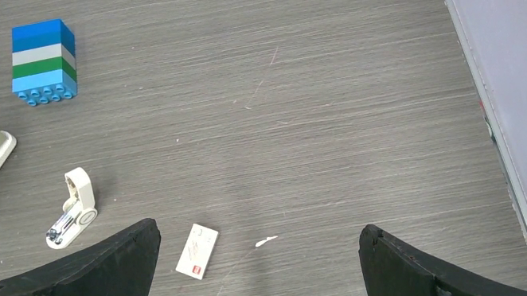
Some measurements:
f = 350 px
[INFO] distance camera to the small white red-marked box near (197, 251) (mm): 373
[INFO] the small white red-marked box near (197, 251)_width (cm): 2.9
